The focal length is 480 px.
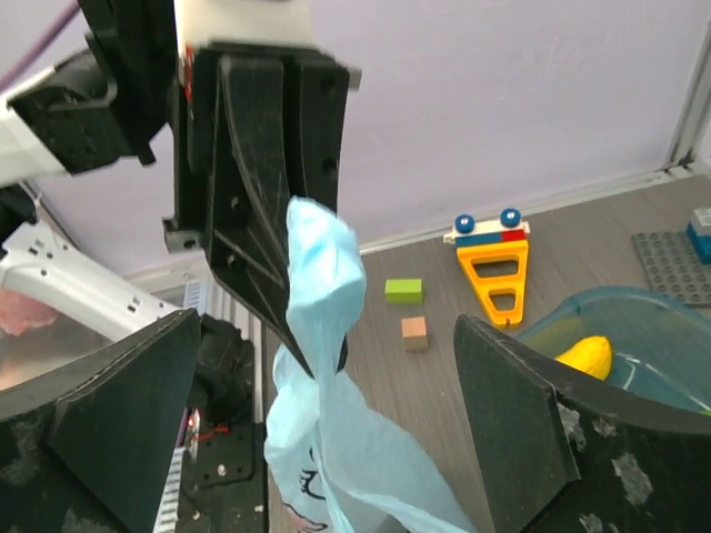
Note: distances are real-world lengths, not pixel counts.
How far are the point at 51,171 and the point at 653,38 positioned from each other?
76.7cm

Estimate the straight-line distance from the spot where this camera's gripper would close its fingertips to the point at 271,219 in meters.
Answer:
0.05

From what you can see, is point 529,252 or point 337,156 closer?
point 337,156

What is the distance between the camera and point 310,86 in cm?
18.4

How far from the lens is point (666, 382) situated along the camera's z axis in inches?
21.25

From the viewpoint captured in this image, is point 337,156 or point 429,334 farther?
point 429,334

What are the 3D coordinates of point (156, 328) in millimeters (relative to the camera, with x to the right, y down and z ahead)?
(-53, 17, 126)

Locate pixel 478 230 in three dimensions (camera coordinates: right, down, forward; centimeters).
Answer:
(17.4, -5.2, 69.6)

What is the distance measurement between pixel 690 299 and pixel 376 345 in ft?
1.27

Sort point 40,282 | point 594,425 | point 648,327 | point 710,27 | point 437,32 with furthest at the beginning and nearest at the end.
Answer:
point 710,27
point 437,32
point 648,327
point 40,282
point 594,425

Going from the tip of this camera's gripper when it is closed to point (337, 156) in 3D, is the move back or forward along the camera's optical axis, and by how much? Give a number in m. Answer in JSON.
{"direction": "forward", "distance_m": 0.050}

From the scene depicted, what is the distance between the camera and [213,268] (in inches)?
8.65

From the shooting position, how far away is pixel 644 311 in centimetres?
52.5

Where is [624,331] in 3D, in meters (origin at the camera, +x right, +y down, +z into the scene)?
(0.299, 0.072, 0.546)

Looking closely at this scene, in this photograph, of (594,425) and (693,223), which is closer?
(594,425)

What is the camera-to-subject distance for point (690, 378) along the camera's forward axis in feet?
1.70

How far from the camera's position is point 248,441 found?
565mm

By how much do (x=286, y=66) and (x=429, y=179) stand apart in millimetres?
628

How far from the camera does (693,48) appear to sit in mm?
705

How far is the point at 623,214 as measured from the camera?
2.390ft

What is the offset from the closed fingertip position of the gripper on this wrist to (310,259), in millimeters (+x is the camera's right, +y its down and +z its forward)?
(-4, -20, 3)

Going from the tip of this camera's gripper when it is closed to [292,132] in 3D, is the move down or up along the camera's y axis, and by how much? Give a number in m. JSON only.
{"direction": "up", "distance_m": 0.070}

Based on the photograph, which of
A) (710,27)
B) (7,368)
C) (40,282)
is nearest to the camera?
(40,282)

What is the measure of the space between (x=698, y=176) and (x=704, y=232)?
0.580 feet

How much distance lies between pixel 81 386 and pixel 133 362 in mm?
17

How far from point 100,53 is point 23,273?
27.6 cm

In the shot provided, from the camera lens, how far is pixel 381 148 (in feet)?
2.43
